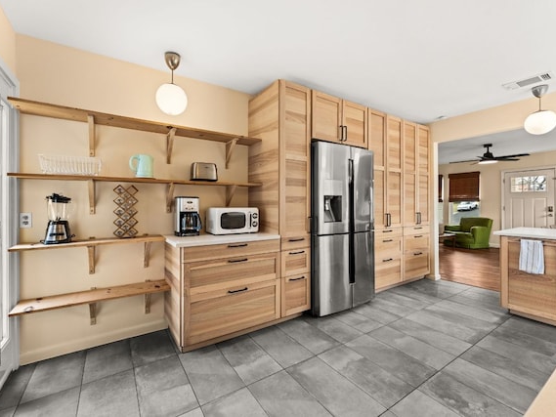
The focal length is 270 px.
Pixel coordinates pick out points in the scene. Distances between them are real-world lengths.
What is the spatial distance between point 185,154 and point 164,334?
1743mm

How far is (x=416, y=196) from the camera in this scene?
4053mm

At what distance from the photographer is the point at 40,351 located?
2018mm

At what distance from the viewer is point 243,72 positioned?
2.62m

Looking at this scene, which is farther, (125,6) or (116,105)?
(116,105)

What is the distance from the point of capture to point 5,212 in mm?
1834

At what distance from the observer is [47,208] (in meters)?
2.06

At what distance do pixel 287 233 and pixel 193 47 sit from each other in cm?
186

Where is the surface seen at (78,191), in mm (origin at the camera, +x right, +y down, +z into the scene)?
(-1673, -139, 2168)

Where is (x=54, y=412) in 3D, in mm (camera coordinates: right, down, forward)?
(-1306, 1190, 1503)

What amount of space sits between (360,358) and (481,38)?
2706 mm

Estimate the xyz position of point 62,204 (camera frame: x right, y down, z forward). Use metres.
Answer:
(-1.75, -0.03, 2.08)

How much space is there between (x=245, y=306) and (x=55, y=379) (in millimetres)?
1422

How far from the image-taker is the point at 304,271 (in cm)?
280

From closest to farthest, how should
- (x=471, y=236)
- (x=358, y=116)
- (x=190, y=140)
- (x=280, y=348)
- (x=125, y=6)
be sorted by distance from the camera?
(x=125, y=6) < (x=280, y=348) < (x=190, y=140) < (x=358, y=116) < (x=471, y=236)

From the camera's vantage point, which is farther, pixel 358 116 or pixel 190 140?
pixel 358 116

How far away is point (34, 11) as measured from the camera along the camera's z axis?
1.75 meters

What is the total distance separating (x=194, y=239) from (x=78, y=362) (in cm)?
126

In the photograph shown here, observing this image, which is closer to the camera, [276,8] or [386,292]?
[276,8]

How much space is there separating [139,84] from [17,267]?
181 cm

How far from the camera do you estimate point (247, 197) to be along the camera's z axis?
10.1 ft

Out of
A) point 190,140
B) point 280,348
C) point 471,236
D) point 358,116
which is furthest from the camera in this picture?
point 471,236

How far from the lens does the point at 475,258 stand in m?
5.98
